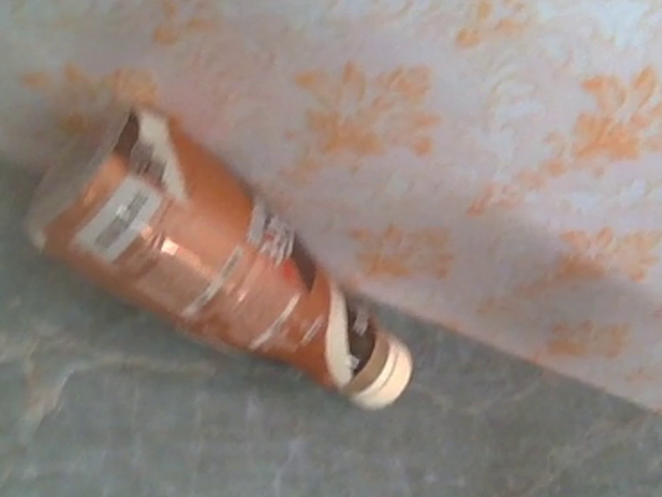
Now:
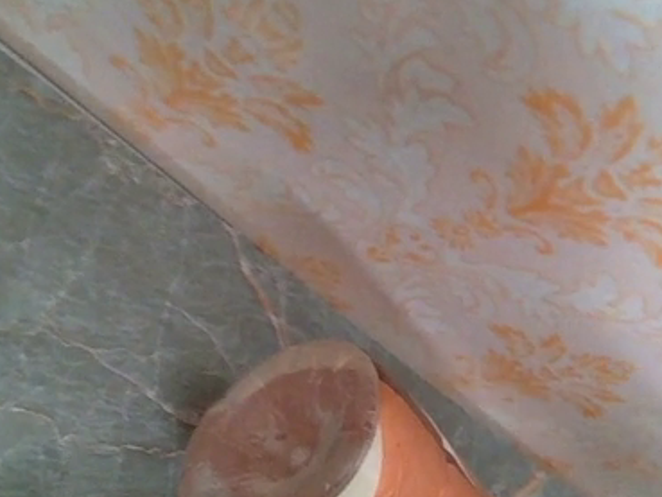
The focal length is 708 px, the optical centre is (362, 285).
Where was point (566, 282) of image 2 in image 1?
out of view
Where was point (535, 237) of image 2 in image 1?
out of view
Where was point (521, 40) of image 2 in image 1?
out of view
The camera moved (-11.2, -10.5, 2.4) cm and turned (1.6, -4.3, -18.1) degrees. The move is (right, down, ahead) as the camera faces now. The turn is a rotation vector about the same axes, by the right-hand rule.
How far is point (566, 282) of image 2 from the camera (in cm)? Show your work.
Same point in image 1: out of view, so can't triangulate
Estimated depth: about 18.9 cm
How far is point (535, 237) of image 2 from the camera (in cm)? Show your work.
Same point in image 1: out of view, so can't triangulate
Estimated depth: about 17.8 cm
